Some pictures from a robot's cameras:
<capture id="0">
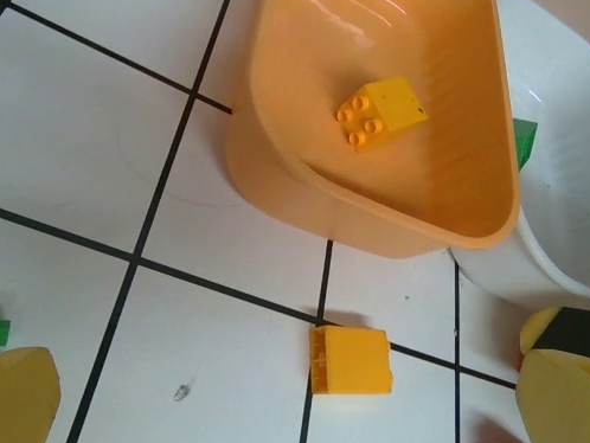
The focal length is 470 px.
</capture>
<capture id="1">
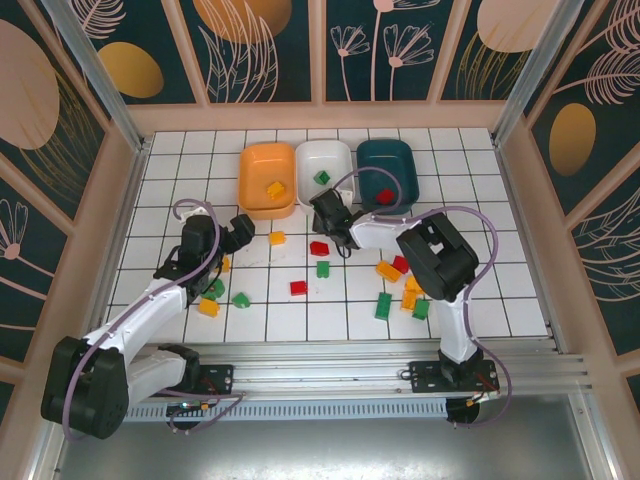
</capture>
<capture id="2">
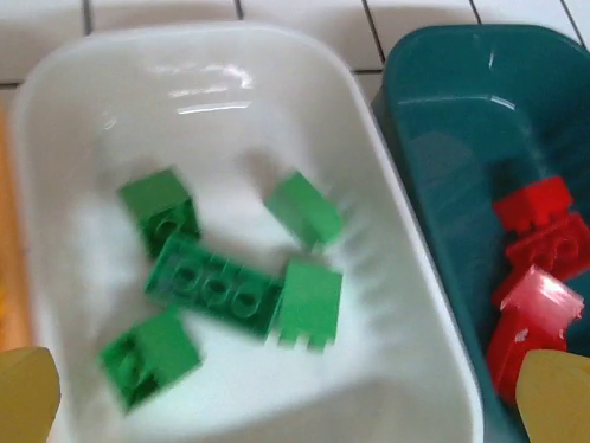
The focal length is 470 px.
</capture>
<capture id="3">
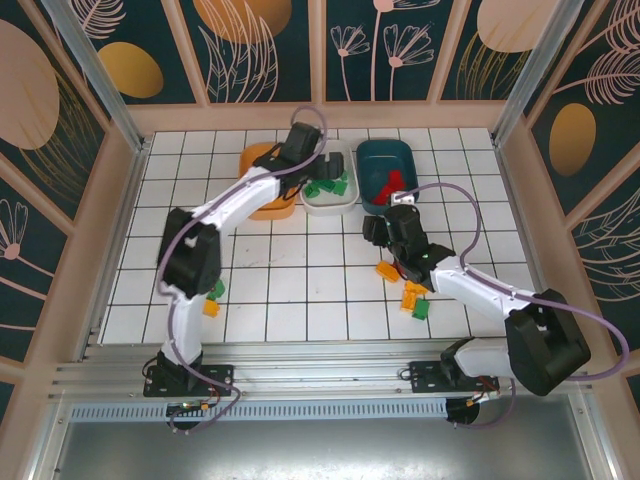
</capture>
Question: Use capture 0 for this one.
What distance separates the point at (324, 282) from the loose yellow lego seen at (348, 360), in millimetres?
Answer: 45

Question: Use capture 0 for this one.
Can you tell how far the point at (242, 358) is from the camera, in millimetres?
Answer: 220

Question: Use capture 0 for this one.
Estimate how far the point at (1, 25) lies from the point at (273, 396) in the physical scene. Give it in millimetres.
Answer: 216

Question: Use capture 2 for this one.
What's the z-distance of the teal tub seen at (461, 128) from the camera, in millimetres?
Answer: 329

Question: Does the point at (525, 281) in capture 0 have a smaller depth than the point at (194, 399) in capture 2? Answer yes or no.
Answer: no

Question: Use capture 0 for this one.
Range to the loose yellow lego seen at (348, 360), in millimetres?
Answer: 231

